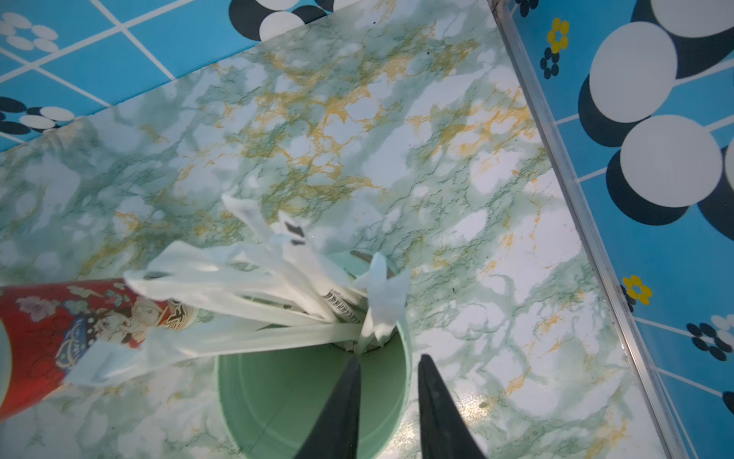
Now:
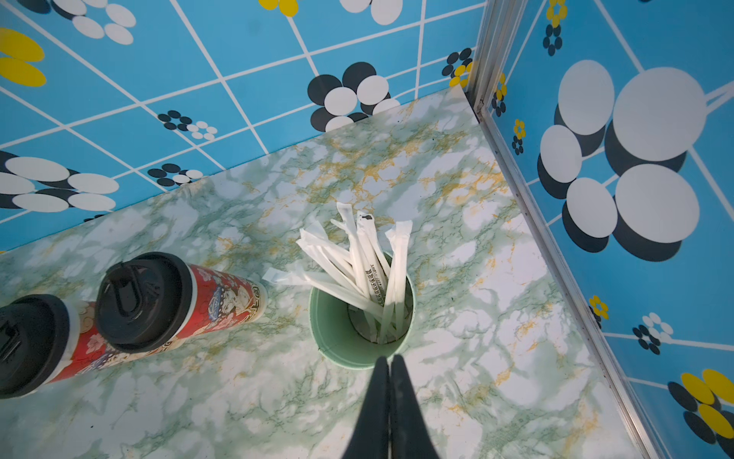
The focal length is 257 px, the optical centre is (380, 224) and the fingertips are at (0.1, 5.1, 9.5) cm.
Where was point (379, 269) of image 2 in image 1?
[345, 293]
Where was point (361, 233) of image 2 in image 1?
[294, 261]
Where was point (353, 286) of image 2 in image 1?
[303, 317]
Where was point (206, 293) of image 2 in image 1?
[44, 341]
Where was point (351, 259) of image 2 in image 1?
[289, 294]
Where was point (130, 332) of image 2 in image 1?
out of view
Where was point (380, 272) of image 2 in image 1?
[346, 295]
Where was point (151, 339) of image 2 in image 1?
out of view
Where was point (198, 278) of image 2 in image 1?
[18, 321]
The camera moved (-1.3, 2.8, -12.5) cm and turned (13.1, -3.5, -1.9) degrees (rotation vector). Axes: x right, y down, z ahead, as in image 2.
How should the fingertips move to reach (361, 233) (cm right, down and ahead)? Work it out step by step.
In image 1: (294, 261)
Lens distortion: small
Without the rotation = (294, 261) rotated by (-13.1, 3.5, 1.9) degrees = (304, 320)
Disparity in y = 320 - 233 = 87 px
Pixels from centre = 320 - 224 = 96 px
Depth = (focal length * move down - pixels from centre * move ahead) / disparity = (257 * 2.8 - 96 * (-12.5)) / 87 = (719.6 - (-1200)) / 87 = 1919.6 / 87 = 22.1 cm
Right of the camera = (x - centre x) * depth / focal length = (361 - 380) * 22.1 / 257 = -1.6 cm
Down from the camera = (y - centre y) * depth / focal length = (233 - 224) * 22.1 / 257 = 0.8 cm
From the fingertips = (right, down, depth) - fingertips = (-1.6, 0.8, 22.1) - (0.1, 5.1, 9.5) = (-1.7, -4.3, 12.6) cm
Between the fingers? no
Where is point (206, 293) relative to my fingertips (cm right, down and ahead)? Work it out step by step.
In image 1: (44, 341)
Lens distortion: small
Without the rotation = (44, 341) rotated by (-13.1, 3.5, 1.9) degrees = (39, 396)
Disparity in x = 39 - 206 = -167 px
Pixels from centre = 39 - 380 = -341 px
Depth = (focal length * move right - pixels from centre * move ahead) / disparity = (257 * (-1.3) - (-341) * (-12.5)) / (-167) = (-334.1 - 4262.5) / (-167) = -4596.6 / (-167) = 27.5 cm
Right of the camera: about -18.8 cm
Down from the camera: about 6.9 cm
From the fingertips = (right, down, depth) - fingertips = (-18.8, 6.9, 27.5) - (0.1, 5.1, 9.5) = (-18.9, 1.8, 18.0) cm
Between the fingers? no
